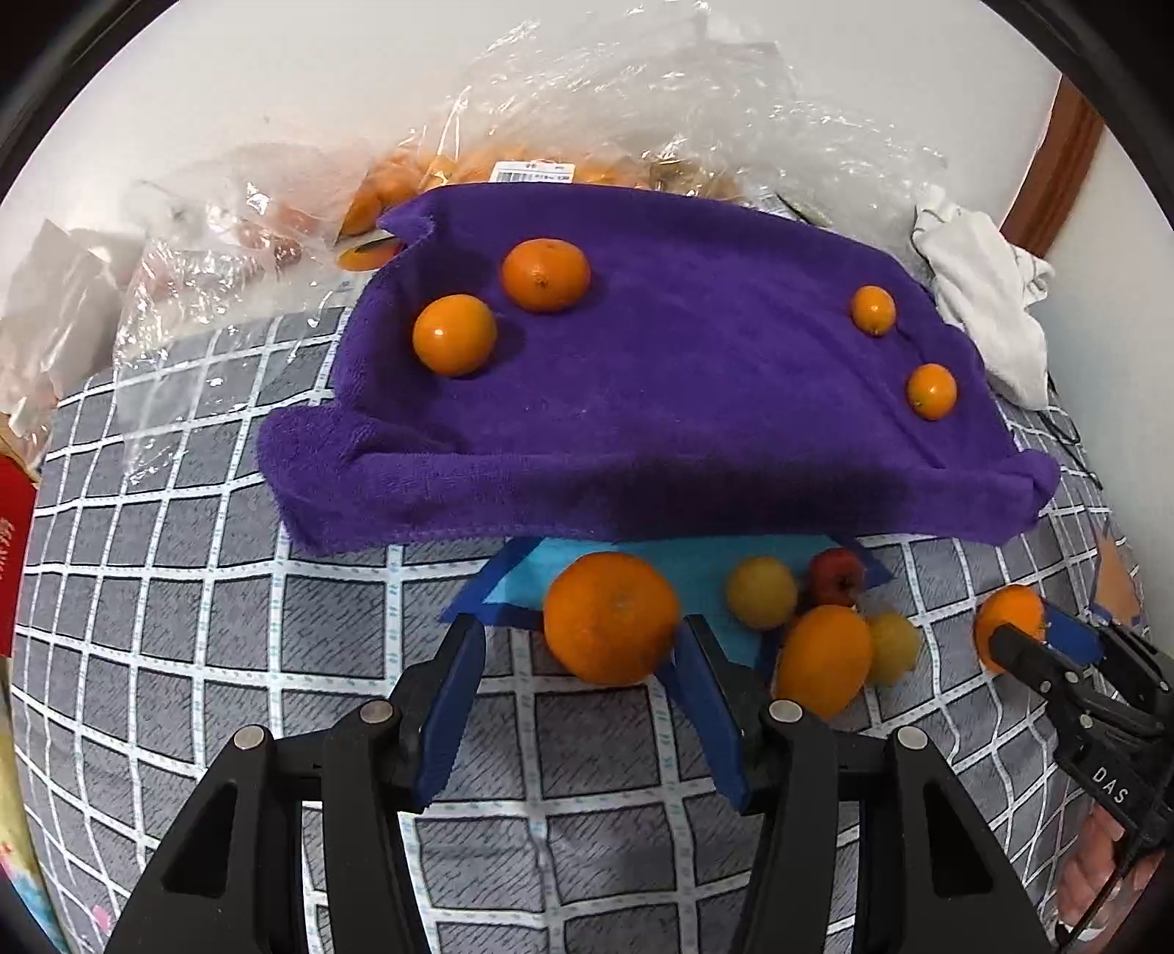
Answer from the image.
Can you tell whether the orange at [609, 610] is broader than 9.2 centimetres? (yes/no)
no

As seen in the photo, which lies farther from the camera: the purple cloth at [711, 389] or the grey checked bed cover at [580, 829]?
the purple cloth

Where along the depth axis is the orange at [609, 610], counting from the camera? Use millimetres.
116 millimetres

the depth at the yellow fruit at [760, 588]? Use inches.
5.2 inches

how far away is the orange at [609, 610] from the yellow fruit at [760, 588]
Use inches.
2.0 inches

